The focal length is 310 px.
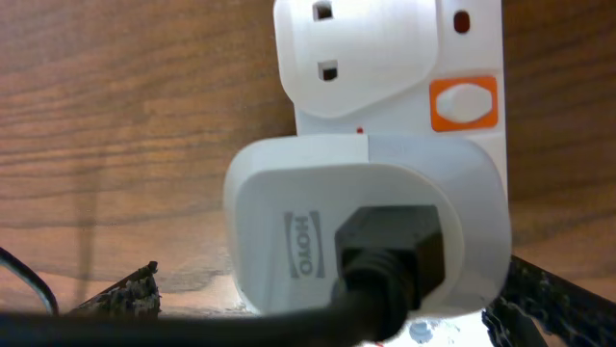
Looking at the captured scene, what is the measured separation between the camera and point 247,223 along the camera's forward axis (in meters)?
0.08

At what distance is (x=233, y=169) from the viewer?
83 millimetres

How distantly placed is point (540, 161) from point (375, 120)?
0.07 metres

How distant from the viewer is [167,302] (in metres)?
0.16

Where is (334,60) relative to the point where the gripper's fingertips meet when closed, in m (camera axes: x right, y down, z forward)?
(0.009, -0.069, 0.001)

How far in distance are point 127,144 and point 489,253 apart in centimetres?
15.6

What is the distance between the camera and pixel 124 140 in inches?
5.99

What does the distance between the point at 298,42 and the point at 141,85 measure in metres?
0.09

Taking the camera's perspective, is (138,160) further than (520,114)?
Yes

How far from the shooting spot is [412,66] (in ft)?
0.30

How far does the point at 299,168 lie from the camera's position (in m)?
0.07

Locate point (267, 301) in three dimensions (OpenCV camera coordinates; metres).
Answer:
(-0.010, 0.033, 0.079)

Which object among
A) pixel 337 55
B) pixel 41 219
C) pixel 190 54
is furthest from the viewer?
pixel 41 219

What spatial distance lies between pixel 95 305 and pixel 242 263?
0.114ft

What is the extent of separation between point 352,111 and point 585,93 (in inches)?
3.21

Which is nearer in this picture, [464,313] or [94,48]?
[464,313]

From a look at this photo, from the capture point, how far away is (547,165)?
0.11 metres

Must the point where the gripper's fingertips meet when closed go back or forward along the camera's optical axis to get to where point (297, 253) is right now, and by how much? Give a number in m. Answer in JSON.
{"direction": "back", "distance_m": 0.021}

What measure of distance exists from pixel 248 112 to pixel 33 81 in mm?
121

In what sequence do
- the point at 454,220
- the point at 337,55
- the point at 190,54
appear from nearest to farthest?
the point at 454,220
the point at 337,55
the point at 190,54

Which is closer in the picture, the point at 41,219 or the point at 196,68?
the point at 196,68

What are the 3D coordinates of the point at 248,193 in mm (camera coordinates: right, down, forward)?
(-14, 5, 77)

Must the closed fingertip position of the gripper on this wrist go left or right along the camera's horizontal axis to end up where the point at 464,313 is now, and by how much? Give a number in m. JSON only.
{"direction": "right", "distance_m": 0.037}

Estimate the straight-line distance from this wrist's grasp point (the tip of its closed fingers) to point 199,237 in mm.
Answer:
74

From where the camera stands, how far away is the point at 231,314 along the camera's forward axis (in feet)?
0.49

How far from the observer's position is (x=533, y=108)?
0.360 feet

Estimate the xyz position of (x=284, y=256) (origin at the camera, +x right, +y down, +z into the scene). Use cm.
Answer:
(-0.5, 2.0, 7.5)
